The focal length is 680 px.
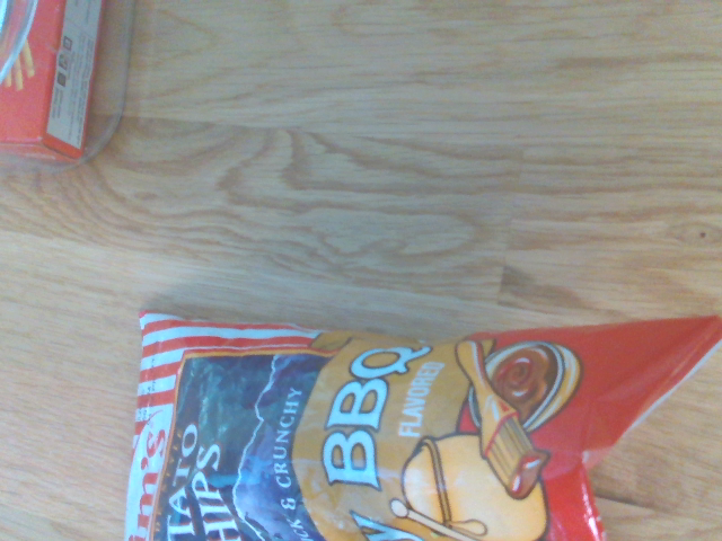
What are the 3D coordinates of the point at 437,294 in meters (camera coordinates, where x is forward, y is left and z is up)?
(0.224, -0.024, -0.010)

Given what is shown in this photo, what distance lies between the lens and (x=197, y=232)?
0.823ft

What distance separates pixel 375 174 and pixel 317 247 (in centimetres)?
3.2

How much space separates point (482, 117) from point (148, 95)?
0.13 metres

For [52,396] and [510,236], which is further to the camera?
[52,396]

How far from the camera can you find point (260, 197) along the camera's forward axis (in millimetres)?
246

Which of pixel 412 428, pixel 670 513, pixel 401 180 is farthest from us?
pixel 401 180

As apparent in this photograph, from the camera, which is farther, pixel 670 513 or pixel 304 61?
pixel 304 61

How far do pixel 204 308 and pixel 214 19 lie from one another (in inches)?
4.29

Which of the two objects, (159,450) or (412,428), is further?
(159,450)

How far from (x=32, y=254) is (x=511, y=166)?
18.6 cm

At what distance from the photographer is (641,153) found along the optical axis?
21.1 centimetres

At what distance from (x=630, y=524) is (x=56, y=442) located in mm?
199

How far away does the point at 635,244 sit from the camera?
20.9 centimetres

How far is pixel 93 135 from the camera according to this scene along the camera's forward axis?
0.880 ft

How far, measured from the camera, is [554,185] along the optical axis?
0.22 m

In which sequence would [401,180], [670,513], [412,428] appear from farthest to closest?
1. [401,180]
2. [670,513]
3. [412,428]

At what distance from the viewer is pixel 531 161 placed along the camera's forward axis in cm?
22.0

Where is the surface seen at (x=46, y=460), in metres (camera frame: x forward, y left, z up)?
(0.257, 0.117, -0.073)

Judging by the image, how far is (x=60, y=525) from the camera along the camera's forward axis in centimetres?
25.2

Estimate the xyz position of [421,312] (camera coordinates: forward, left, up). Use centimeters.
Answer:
(22.5, -1.9, -1.6)

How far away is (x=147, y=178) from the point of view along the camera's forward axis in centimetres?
26.0

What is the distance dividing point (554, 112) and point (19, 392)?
0.22m
